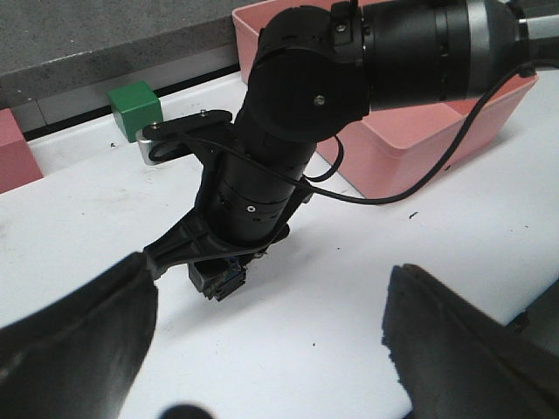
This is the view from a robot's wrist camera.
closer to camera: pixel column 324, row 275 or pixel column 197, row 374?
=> pixel column 197, row 374
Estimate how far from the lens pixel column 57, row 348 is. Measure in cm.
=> 6.8 centimetres
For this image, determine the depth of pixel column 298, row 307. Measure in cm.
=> 40.4 centimetres
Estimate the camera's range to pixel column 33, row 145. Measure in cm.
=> 52.0 centimetres
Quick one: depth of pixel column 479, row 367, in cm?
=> 7.4 centimetres
